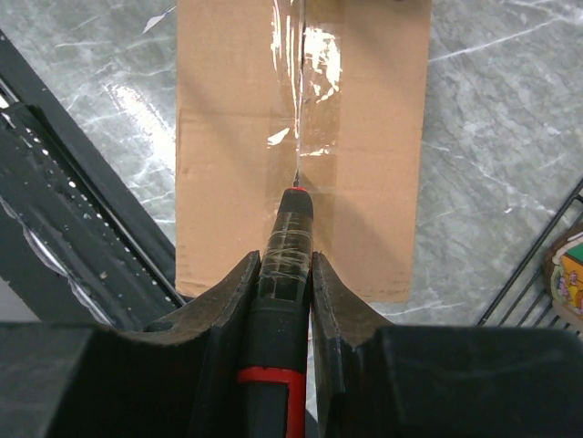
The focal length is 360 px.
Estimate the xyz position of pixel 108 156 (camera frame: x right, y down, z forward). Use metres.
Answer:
(-0.180, -0.057, 0.338)

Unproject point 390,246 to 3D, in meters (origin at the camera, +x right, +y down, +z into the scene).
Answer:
(0.062, 0.020, 0.241)

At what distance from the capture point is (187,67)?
0.227 metres

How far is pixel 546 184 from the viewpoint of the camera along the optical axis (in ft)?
1.118

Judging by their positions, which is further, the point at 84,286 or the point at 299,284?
the point at 84,286

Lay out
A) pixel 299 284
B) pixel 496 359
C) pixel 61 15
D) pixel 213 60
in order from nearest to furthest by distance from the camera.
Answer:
pixel 496 359 → pixel 299 284 → pixel 213 60 → pixel 61 15

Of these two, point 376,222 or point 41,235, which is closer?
point 376,222

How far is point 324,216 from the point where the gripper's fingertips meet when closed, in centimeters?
9.4

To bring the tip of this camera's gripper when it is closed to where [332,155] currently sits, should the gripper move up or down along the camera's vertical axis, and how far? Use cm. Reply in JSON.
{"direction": "up", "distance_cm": 5.8}

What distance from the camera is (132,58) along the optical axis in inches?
12.88

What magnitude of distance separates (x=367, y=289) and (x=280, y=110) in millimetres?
132

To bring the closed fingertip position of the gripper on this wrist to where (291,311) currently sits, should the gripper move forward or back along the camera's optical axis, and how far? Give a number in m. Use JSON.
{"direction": "back", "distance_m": 0.043}

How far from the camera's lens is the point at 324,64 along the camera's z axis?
0.750 feet

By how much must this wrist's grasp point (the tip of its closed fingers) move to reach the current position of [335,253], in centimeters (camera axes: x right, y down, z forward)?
(3.0, 0.6, 9.2)

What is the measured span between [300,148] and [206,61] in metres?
0.081

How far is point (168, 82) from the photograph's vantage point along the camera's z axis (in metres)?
0.330

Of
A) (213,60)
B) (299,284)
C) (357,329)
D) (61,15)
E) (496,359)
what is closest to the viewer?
(496,359)

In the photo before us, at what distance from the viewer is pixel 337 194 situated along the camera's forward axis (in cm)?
23.7

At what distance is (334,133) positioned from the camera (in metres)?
0.233

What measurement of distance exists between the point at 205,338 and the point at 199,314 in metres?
0.022

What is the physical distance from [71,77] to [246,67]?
20.7 cm

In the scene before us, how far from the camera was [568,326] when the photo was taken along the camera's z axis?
1.141 feet

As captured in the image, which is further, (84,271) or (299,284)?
(84,271)

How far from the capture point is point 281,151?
235 millimetres

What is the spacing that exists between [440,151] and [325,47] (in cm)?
16.7

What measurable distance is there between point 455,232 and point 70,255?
14.75 inches

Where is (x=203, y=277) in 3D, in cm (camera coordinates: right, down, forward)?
(-6.4, 4.1, 24.2)
